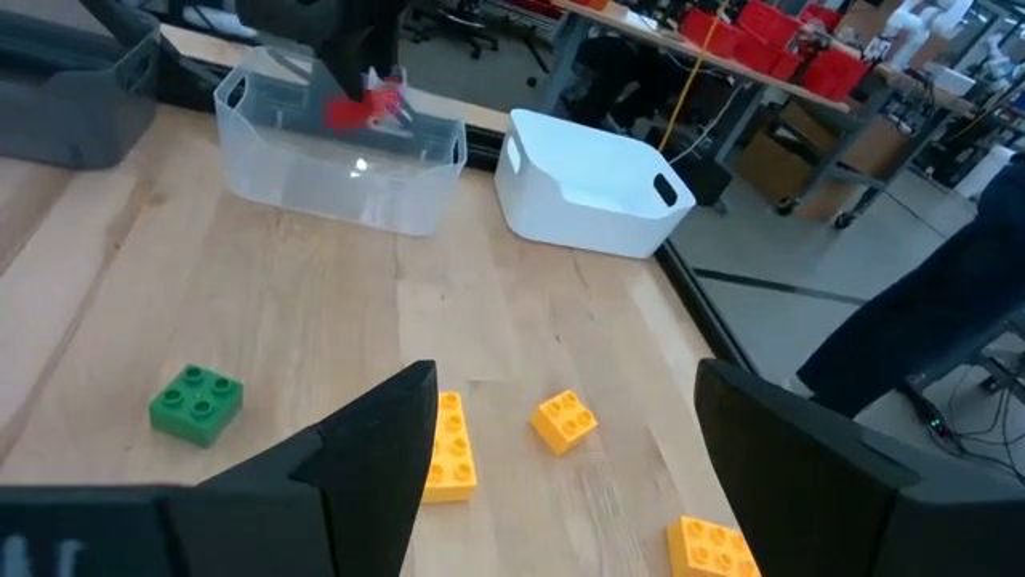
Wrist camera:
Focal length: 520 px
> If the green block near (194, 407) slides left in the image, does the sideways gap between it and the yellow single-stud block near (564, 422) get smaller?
no
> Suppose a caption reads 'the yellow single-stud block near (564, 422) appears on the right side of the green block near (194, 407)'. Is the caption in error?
no
